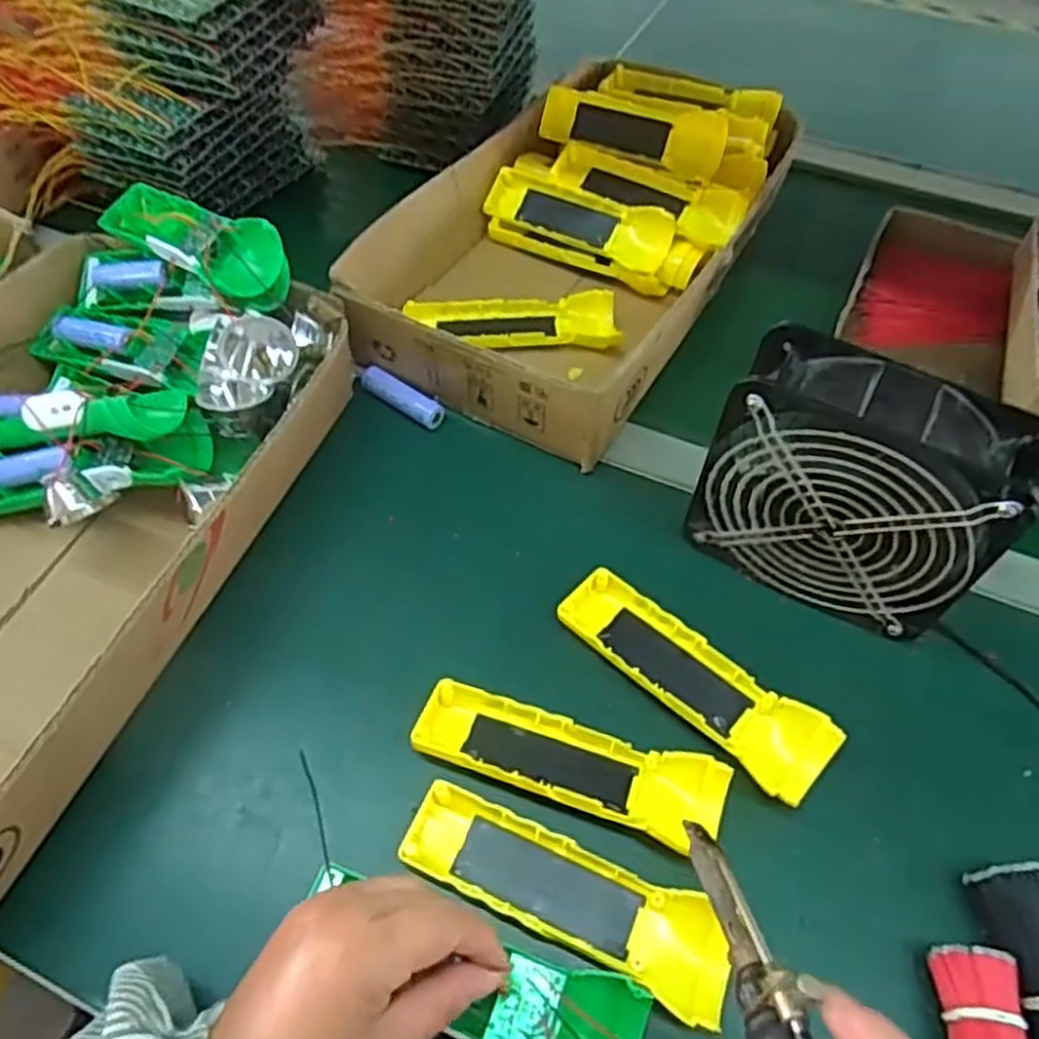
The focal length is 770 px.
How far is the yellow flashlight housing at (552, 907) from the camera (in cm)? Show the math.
Opposite edges: (419, 804), (728, 981)
Actual size ≈ 17.1 cm
Size in the image = sqrt((728 - 419)^2 + (981 - 804)^2) = 356 px
Depth = focal length * actual size / size in the image = 770 * 17.1 / 356 = 37.0 cm
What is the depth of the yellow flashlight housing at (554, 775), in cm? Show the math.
Opposite edges: (425, 702), (722, 818)
Actual size ≈ 16.7 cm
Size in the image = sqrt((722 - 425)^2 + (818 - 702)^2) = 319 px
Depth = focal length * actual size / size in the image = 770 * 16.7 / 319 = 40.3 cm
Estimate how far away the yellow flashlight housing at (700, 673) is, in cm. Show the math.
Opposite edges: (572, 590), (823, 772)
Actual size ≈ 17.3 cm
Size in the image = sqrt((823 - 572)^2 + (772 - 590)^2) = 310 px
Depth = focal length * actual size / size in the image = 770 * 17.3 / 310 = 43.0 cm
